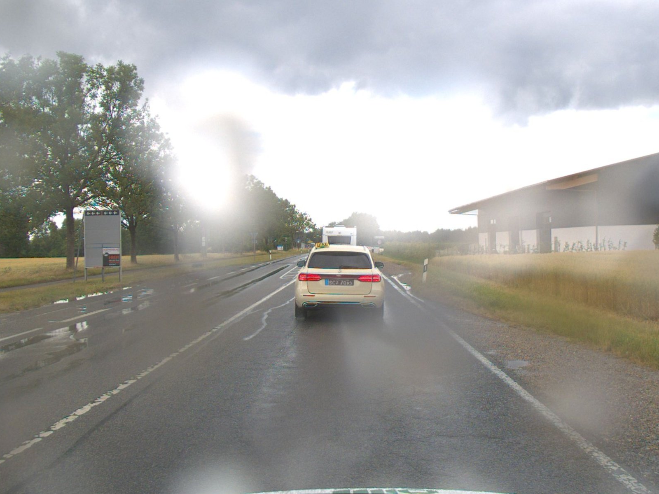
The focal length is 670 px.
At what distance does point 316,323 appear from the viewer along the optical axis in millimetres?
12677

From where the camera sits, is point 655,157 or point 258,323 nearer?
point 258,323

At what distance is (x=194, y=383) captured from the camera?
7.29 metres

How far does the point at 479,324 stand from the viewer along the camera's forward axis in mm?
13184

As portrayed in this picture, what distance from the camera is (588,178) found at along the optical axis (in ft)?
203

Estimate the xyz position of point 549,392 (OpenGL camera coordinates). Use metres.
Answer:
(2.38, -1.51, -7.14)

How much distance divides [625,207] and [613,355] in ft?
188

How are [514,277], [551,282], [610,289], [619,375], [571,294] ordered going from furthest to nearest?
[514,277] → [551,282] → [571,294] → [610,289] → [619,375]

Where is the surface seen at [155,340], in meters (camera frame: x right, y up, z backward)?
(-2.81, -1.44, -10.90)

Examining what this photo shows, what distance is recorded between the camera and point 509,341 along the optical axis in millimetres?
10816

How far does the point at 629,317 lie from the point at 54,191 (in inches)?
1404

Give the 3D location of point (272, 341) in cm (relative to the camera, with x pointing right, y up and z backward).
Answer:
(-89, -142, -1051)

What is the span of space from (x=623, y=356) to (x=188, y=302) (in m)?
11.9

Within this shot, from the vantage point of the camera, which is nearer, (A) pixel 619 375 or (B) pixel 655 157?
(A) pixel 619 375

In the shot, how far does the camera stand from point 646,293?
51.1ft

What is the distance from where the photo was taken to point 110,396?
6.78 meters

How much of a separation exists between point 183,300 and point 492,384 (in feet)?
43.1

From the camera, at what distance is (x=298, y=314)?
12848mm

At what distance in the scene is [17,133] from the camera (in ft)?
95.0

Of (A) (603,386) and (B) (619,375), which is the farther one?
(B) (619,375)

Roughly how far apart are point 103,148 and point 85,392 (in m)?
40.9

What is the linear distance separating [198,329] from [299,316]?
1.93 meters

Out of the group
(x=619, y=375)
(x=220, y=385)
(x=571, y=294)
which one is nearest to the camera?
(x=220, y=385)
